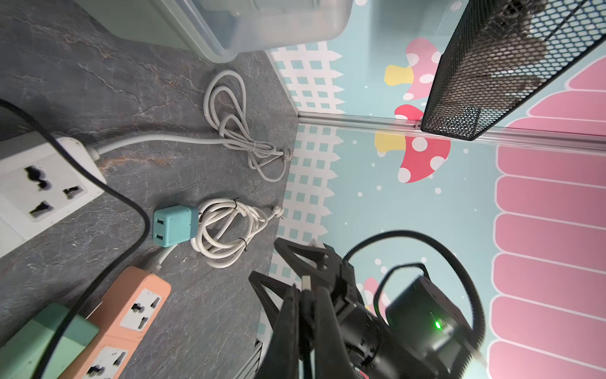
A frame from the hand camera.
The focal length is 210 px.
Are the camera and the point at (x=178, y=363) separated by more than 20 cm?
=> Yep
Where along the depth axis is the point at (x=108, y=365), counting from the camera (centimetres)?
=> Roughly 20.0 cm.
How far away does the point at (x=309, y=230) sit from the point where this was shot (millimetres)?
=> The camera is 724 mm from the point at (x=309, y=230).
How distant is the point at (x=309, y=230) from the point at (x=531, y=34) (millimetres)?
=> About 631 mm apart.
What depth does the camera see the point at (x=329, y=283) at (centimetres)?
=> About 22.8 cm.
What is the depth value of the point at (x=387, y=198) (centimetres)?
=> About 68.7 cm from the camera.
